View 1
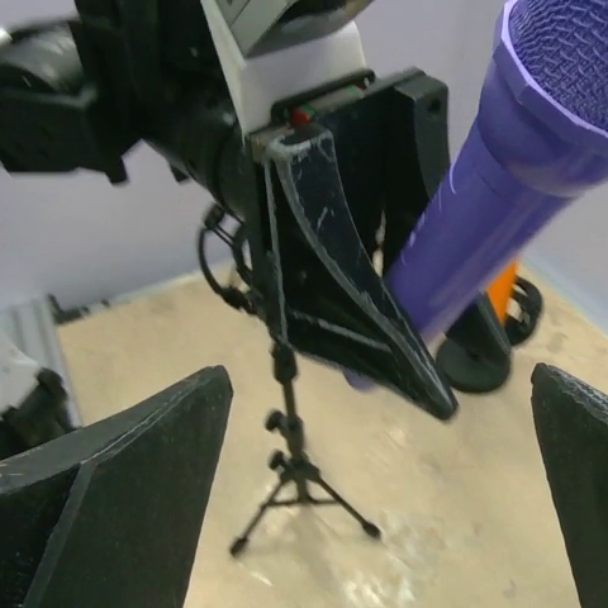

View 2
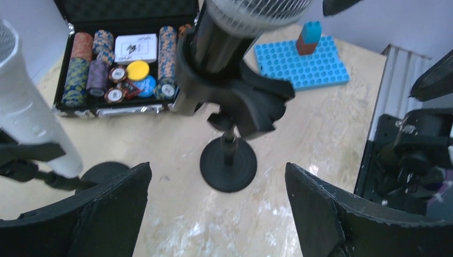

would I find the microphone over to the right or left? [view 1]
right
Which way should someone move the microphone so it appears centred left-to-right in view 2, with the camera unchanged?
right
